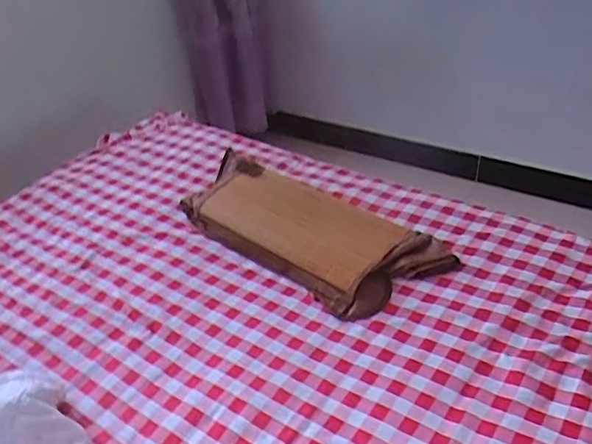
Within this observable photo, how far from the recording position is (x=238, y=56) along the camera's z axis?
2370mm

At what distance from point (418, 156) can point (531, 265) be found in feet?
4.248

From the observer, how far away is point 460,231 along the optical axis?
1.157 m

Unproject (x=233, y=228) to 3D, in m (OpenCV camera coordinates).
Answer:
(-0.132, 0.015, 1.202)

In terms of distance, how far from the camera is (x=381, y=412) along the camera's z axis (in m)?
0.858

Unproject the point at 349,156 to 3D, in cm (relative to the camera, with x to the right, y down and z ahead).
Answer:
(24.5, -29.9, 260.4)

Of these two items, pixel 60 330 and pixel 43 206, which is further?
pixel 43 206

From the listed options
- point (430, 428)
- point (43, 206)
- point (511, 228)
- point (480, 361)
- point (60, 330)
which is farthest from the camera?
point (43, 206)

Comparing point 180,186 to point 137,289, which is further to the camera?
point 180,186

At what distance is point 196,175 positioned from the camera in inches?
55.94

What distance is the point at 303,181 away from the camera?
1.346m

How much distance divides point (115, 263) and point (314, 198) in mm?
448

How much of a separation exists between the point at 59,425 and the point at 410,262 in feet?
2.175

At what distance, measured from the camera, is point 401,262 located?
1104mm

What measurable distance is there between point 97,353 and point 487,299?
694 millimetres

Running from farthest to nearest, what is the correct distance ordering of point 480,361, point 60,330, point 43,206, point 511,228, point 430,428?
point 43,206 → point 511,228 → point 60,330 → point 480,361 → point 430,428

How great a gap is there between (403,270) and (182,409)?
0.479 m

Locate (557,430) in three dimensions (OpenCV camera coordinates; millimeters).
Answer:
(370, 295, 803)

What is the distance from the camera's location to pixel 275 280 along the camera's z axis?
112.0 cm

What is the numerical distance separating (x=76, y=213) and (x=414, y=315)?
823mm

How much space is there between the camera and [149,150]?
5.148 feet

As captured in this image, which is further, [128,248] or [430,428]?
[128,248]

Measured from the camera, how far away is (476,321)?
3.182 feet
